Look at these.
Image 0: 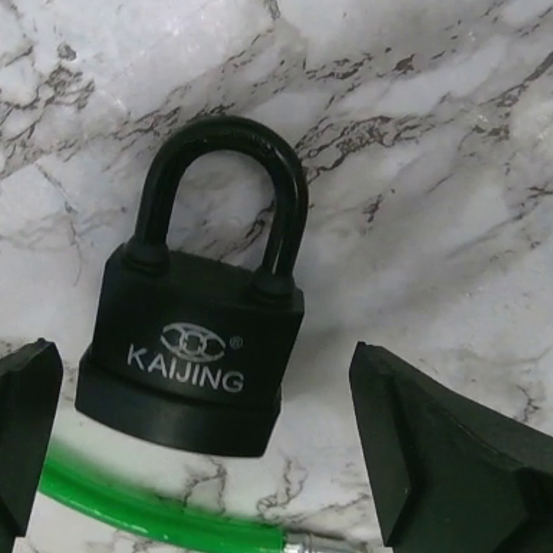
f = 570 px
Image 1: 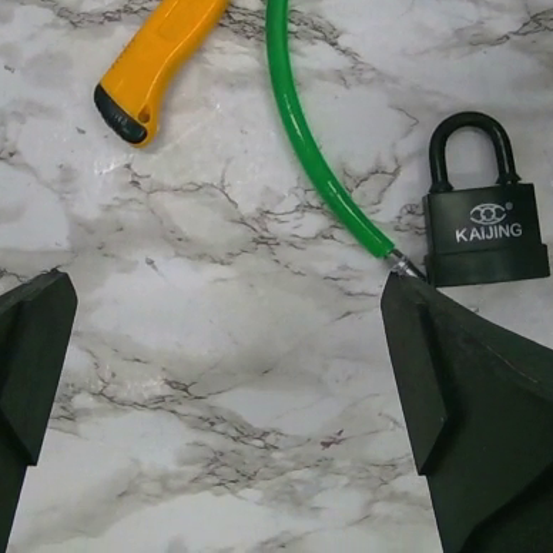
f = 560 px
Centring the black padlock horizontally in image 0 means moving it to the right.
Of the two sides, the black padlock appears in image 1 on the right.
